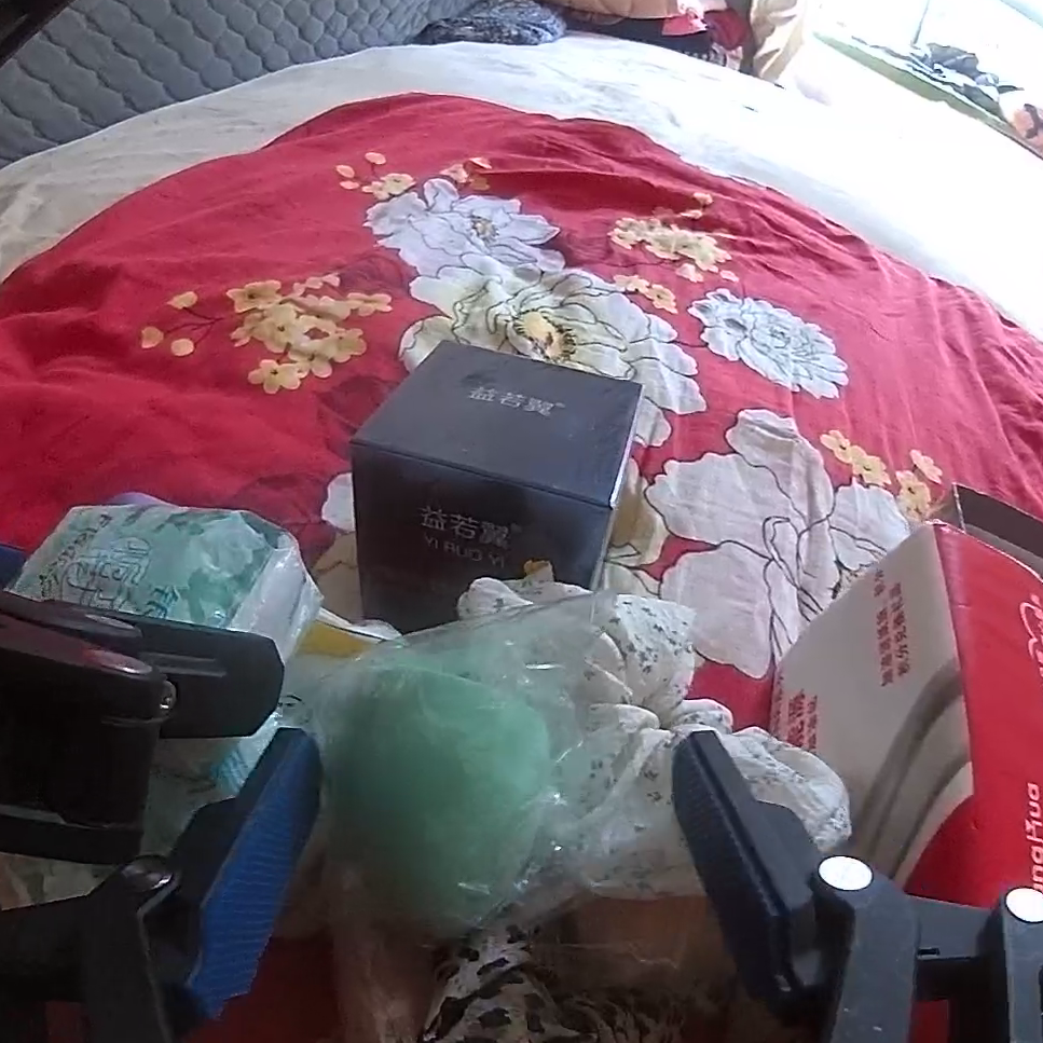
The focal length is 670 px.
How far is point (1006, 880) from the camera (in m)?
0.092
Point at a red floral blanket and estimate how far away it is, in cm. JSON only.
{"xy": [201, 346], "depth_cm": 28.5}
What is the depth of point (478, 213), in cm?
42.5
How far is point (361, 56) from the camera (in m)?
0.752
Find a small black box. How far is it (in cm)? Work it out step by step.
Location: (489, 464)
Edge pixels: (352, 469), (609, 527)
Size in pixels = √((609 - 352)² + (527 - 469)²) = 263 px
Physical size ≈ 7.2 cm
Distance from the camera = focal length × physical size / size in pixels = 670 × 7.2 / 263 = 18.3 cm
